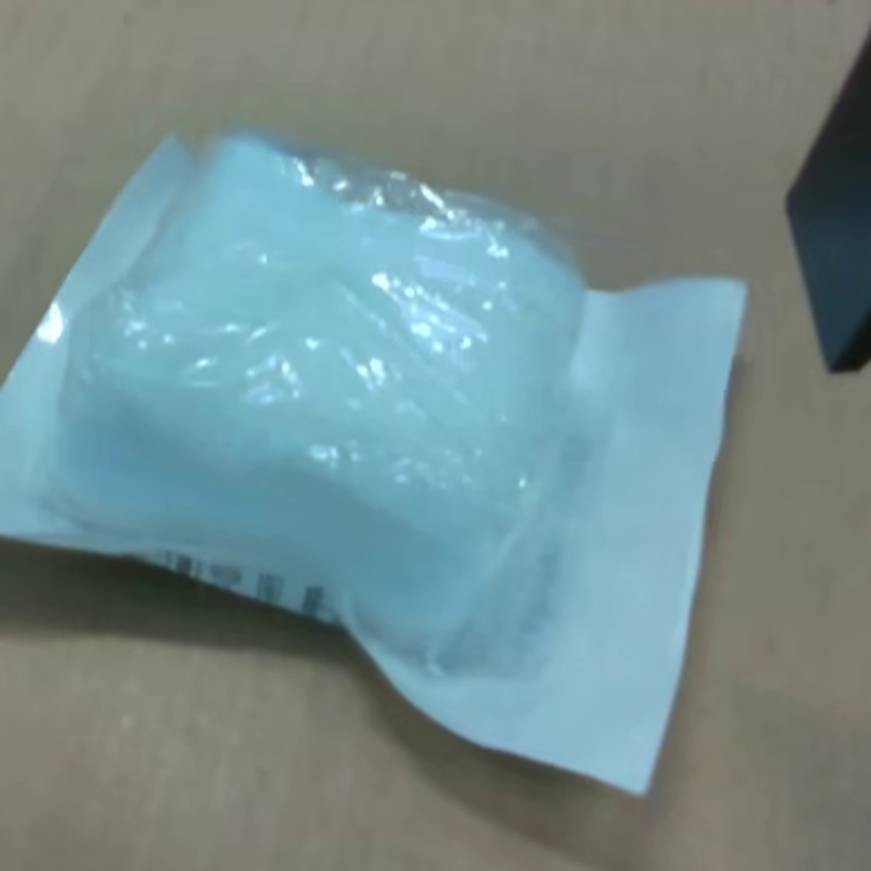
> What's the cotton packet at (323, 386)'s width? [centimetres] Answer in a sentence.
The physical width of the cotton packet at (323, 386) comes out to 5.0 centimetres.
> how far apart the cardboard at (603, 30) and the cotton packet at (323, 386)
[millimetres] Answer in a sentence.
In the real scene, the cardboard at (603, 30) and the cotton packet at (323, 386) are separated by 108 millimetres, point to point.
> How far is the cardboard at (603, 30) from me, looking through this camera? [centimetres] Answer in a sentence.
Measured from the camera, the cardboard at (603, 30) is 22.4 centimetres away.
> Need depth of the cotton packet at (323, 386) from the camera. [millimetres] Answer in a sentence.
The z-distance from the camera to the cotton packet at (323, 386) is 145 millimetres.
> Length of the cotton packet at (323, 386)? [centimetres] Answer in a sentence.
The physical length of the cotton packet at (323, 386) comes to roughly 8.4 centimetres.
